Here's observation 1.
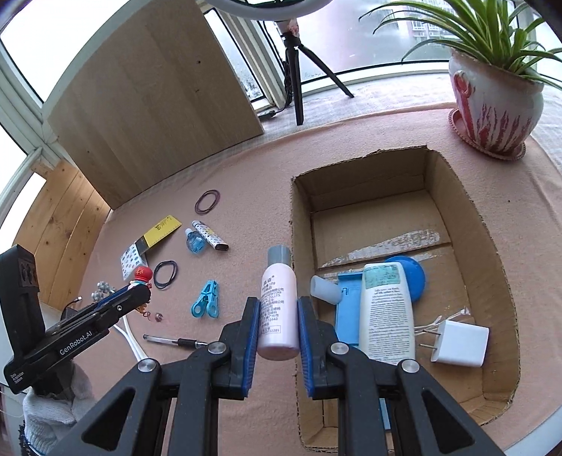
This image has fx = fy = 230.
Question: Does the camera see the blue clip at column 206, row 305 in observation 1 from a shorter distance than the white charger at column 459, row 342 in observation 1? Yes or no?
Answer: No.

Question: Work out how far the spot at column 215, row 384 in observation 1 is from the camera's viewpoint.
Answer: 58 millimetres.

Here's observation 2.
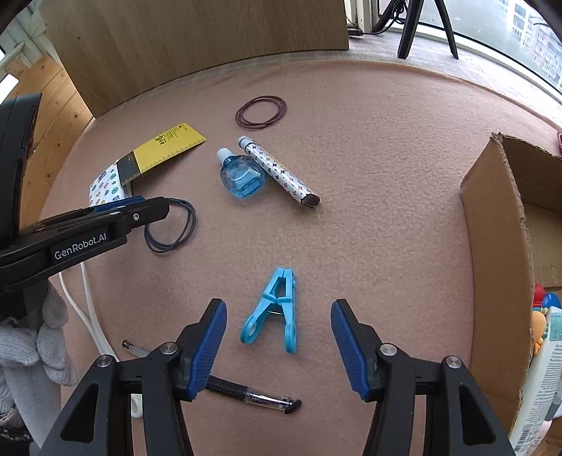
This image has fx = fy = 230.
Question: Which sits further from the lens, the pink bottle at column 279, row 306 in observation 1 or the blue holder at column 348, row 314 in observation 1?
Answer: The blue holder.

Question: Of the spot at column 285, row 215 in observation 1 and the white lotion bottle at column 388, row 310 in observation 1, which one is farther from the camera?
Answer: The spot at column 285, row 215 in observation 1.

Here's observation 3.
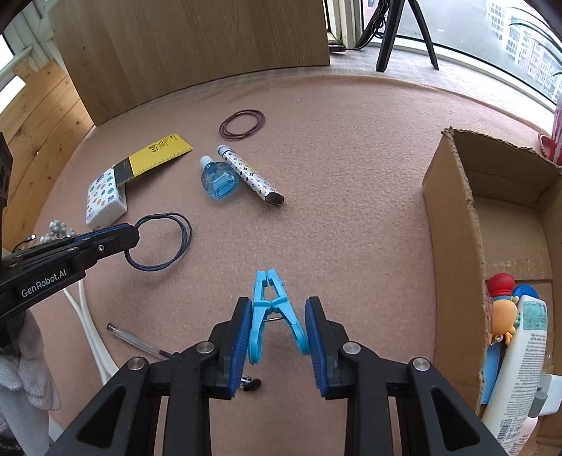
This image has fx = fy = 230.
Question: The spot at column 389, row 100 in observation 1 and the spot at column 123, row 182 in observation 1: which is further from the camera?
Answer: The spot at column 123, row 182 in observation 1.

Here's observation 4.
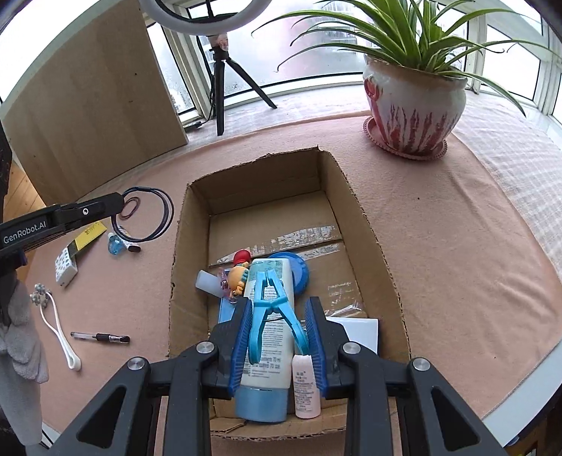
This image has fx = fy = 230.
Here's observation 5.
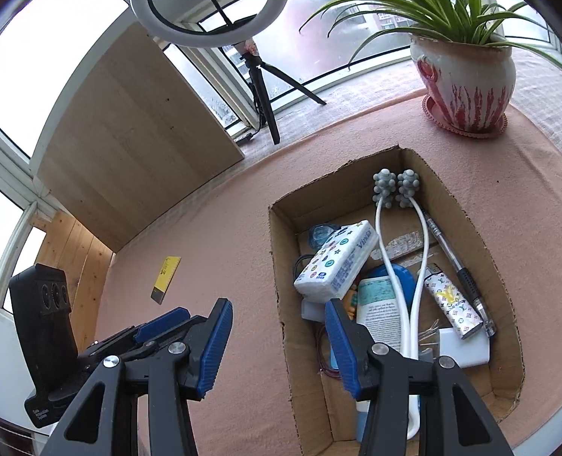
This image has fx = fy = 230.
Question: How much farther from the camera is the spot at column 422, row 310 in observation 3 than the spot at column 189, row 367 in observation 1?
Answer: 67 millimetres.

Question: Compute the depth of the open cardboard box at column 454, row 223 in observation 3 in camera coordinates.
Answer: 108 millimetres.

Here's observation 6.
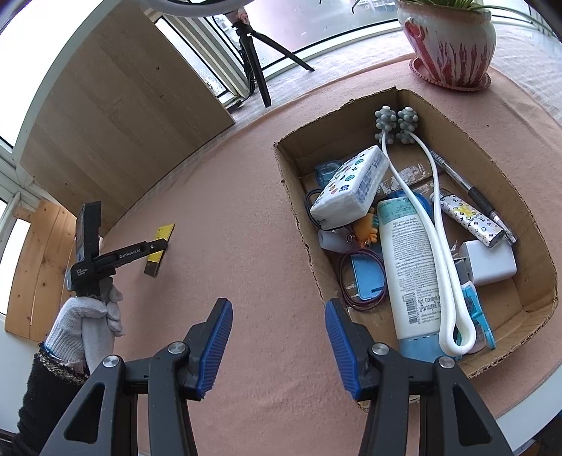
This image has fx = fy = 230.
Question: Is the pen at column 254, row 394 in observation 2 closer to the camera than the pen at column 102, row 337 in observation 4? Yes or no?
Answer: Yes.

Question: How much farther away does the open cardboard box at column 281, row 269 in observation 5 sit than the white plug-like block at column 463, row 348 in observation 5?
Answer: 97 millimetres.

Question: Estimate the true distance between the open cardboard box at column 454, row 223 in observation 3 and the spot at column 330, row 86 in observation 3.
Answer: 236 millimetres.

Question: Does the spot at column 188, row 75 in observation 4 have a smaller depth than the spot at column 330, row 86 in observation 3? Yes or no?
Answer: No.

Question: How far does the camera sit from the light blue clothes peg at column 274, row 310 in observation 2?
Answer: 133 millimetres.

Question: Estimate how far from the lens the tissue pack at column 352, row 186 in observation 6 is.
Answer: 159 millimetres.

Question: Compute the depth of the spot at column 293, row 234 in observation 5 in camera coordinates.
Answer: 279 millimetres.

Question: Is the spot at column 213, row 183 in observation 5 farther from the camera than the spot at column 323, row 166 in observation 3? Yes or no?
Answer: Yes.

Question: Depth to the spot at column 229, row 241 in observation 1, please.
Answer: 321 millimetres.

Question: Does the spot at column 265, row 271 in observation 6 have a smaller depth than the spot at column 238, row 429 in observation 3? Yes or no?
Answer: No.

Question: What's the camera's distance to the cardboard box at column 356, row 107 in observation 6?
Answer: 220 millimetres.

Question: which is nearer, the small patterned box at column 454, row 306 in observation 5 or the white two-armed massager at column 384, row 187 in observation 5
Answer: The small patterned box.

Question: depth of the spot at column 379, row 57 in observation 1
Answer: 430 millimetres.

